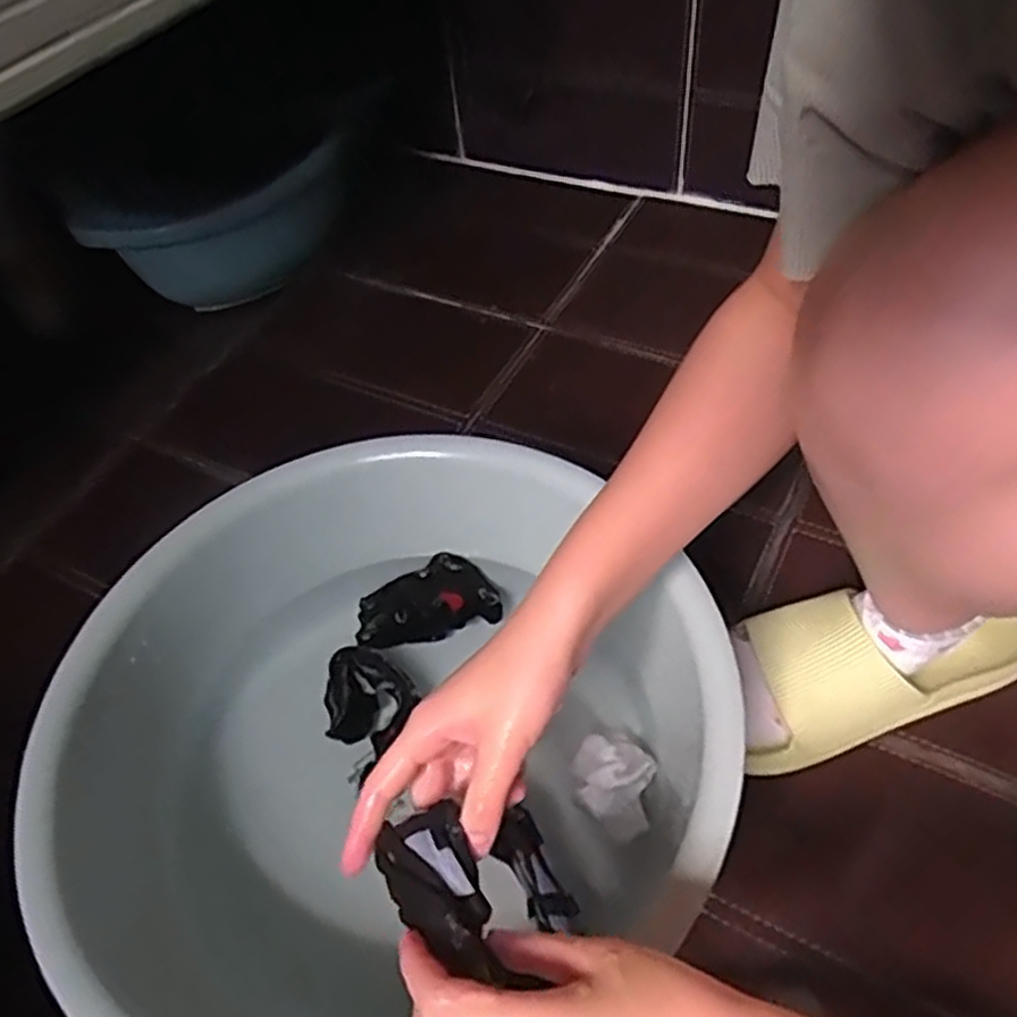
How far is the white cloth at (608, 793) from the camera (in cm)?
50.7
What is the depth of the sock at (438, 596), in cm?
61.0
